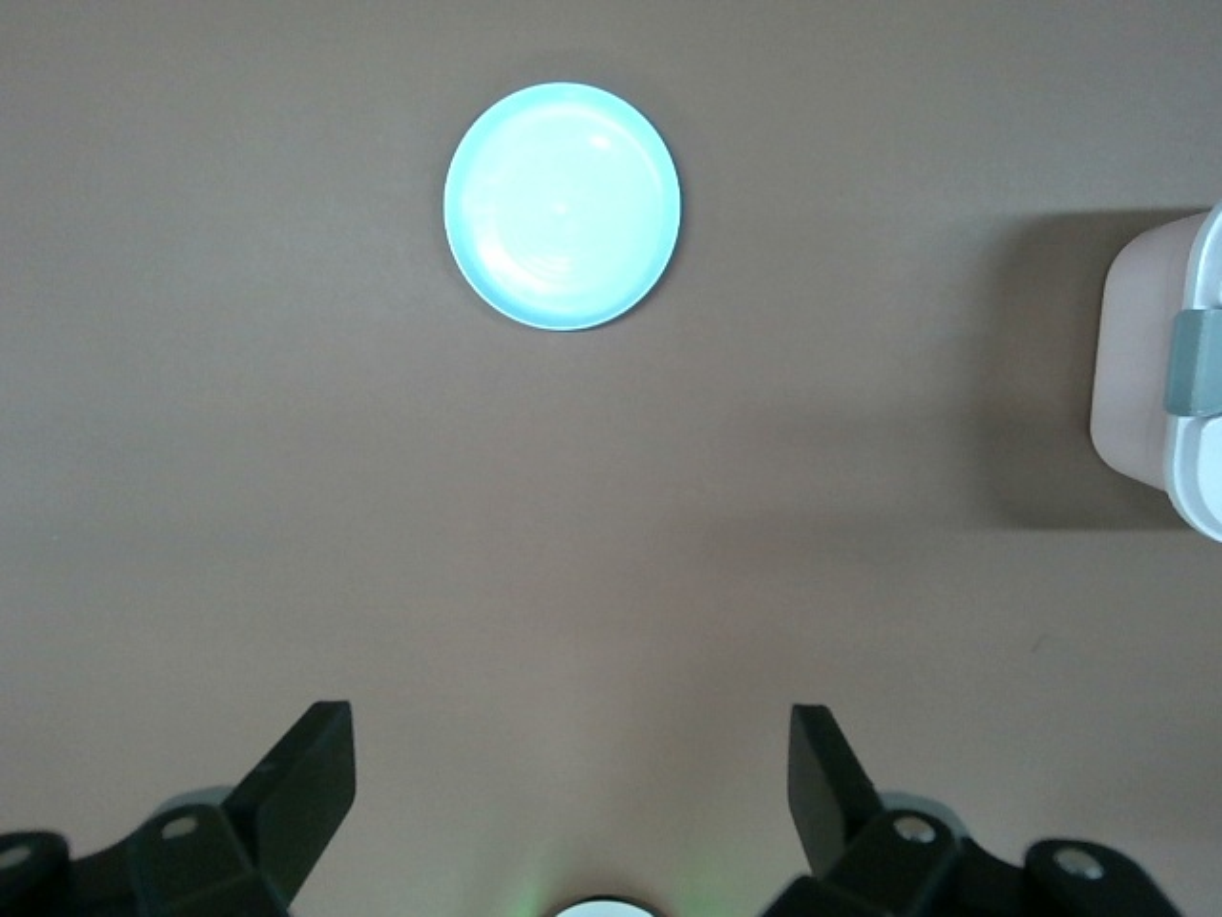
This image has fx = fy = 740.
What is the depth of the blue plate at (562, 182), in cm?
56.1
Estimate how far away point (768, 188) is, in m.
0.584
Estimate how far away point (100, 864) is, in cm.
10.5
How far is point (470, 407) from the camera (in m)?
0.625
